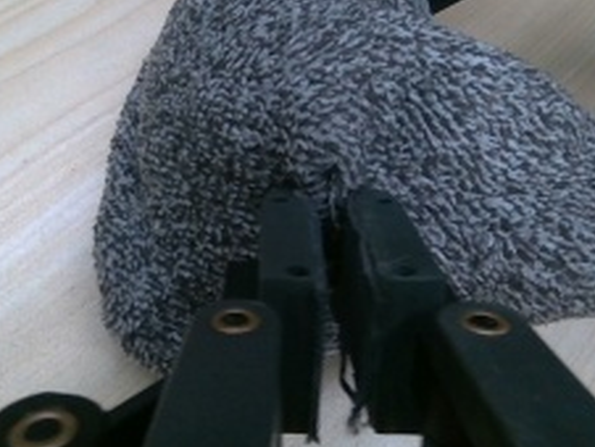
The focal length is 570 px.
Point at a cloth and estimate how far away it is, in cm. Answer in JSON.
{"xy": [351, 127], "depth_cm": 9.2}
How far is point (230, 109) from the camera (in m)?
0.096
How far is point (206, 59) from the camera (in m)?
0.101
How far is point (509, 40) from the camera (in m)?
0.209
